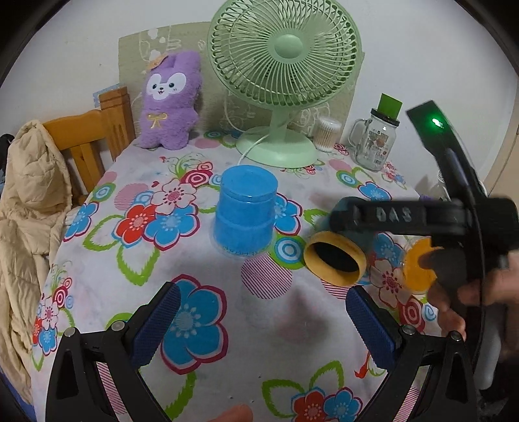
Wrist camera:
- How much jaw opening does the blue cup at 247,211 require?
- 5.7 centimetres.
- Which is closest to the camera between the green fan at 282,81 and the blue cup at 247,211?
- The blue cup.
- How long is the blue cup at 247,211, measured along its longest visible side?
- 9.4 centimetres.
